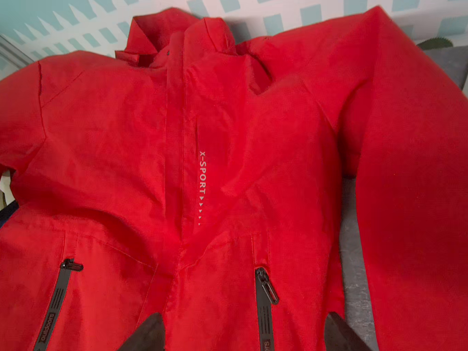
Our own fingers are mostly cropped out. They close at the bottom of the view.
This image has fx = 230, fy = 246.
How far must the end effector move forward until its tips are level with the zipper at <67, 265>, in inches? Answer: 7.4 inches.
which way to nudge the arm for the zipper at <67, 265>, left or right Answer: Left.
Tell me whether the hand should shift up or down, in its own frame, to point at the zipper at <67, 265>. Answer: Down.
